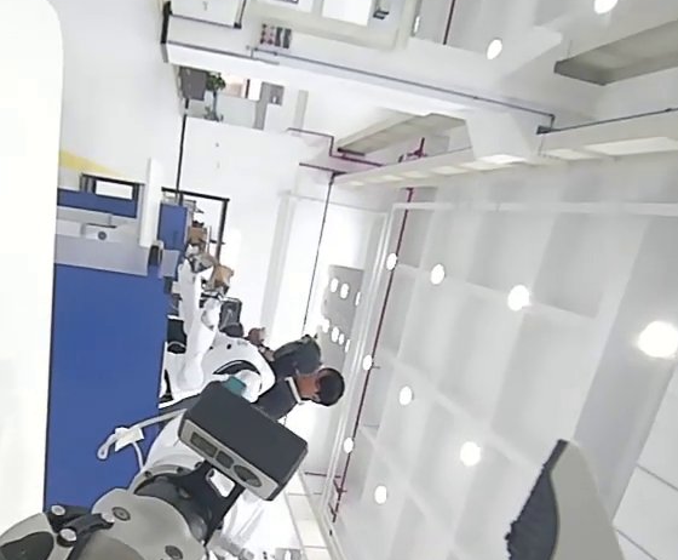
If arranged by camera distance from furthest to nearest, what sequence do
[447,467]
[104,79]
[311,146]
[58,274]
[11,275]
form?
[311,146] → [447,467] → [104,79] → [58,274] → [11,275]

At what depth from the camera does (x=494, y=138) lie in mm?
5796

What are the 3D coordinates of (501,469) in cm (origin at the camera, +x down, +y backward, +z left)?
(169.1, -524.1, -148.9)

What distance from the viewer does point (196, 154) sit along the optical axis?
23.183 feet

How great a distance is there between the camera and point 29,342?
555 mm

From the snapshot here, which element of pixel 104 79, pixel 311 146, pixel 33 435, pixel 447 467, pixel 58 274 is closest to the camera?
pixel 33 435

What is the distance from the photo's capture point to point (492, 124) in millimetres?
5805

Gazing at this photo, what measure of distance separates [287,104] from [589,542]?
24.729ft

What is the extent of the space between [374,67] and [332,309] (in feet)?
8.992

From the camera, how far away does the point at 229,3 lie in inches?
256.08

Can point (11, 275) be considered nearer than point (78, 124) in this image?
Yes

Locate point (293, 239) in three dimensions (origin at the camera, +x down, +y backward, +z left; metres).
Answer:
(-0.480, -7.351, 0.553)

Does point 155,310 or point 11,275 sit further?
point 155,310

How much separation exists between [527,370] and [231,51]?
4161mm

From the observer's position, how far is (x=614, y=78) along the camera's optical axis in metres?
5.313

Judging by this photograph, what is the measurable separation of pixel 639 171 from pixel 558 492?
5180 mm

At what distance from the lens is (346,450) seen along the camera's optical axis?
24.343 ft

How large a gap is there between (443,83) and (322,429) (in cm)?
407.2

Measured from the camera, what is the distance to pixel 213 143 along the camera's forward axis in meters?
7.111

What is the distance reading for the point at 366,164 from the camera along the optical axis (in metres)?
7.628

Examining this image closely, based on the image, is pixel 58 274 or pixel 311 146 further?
pixel 311 146

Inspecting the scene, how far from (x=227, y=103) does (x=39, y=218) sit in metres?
6.973

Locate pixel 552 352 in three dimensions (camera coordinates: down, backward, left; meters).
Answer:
(0.601, -5.034, -1.753)
